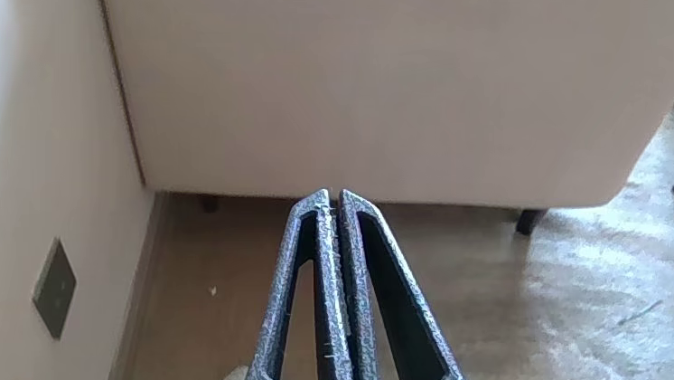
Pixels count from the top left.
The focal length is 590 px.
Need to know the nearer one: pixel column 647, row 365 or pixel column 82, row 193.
pixel column 82, row 193
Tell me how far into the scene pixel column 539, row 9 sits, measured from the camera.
about 82.0 centimeters
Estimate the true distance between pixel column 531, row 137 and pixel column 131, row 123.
about 63.5 centimeters
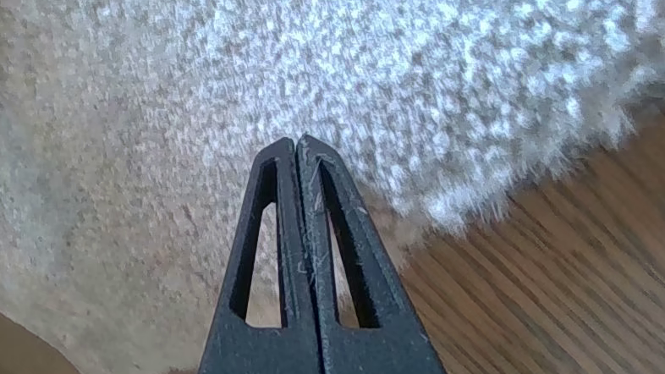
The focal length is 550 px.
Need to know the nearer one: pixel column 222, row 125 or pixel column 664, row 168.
pixel column 664, row 168
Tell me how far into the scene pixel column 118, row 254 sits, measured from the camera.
about 22.0 centimeters
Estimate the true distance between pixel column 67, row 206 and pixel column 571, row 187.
about 18.6 centimeters
